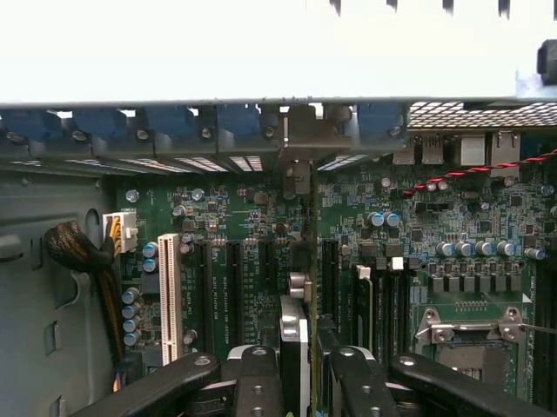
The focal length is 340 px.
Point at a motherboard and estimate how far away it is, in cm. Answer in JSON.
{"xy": [428, 269], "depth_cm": 22.6}
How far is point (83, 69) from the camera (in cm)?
6.9
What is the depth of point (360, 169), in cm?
22.1
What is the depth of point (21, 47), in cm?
6.8
